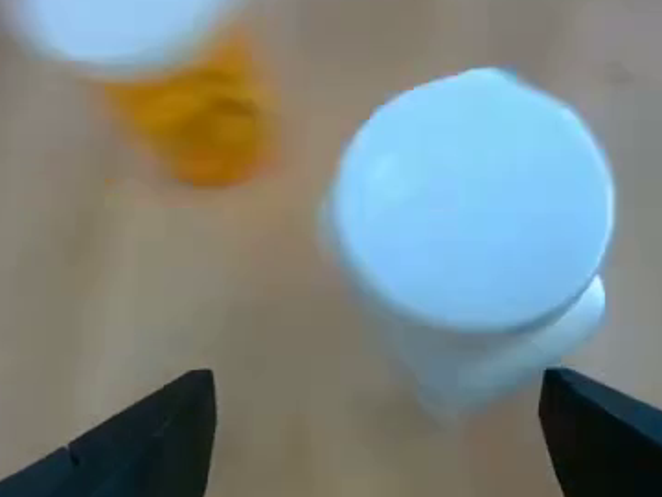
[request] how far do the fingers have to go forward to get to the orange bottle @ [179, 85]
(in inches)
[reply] Something like 1.8 inches.
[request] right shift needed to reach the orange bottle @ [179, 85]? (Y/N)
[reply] N.
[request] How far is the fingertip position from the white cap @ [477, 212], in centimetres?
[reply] Something like 3.9 centimetres.
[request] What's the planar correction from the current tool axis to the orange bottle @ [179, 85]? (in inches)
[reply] Move 1.9 inches to the left and 2.2 inches up.
